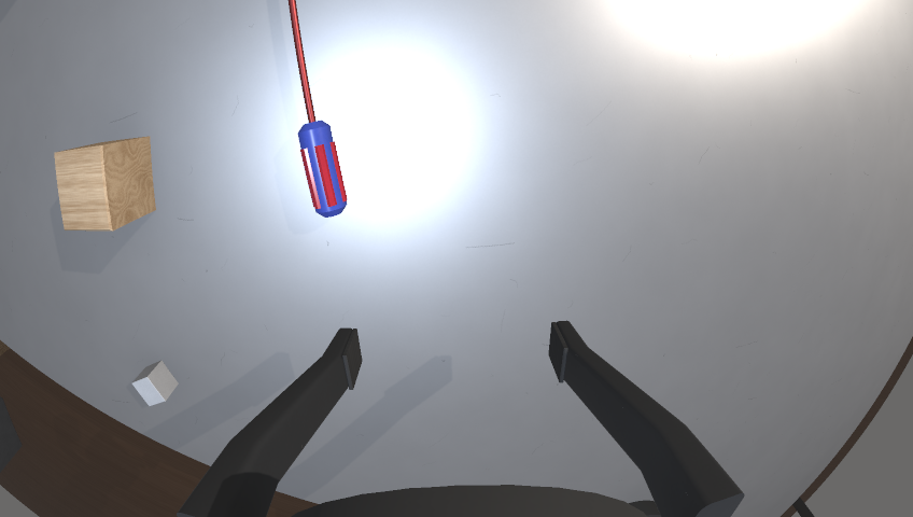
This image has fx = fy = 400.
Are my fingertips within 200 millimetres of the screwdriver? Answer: Yes.
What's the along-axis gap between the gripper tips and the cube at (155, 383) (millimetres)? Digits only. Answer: 11
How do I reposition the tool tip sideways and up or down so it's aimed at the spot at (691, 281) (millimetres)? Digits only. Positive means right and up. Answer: (136, 6)
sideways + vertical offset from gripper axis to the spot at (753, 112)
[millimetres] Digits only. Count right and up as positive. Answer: (165, 105)
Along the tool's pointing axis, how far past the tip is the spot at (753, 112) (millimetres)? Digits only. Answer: 43
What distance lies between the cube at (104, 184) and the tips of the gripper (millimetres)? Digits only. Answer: 168
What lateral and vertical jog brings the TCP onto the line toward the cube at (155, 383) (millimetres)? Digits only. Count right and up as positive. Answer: (-179, -46)
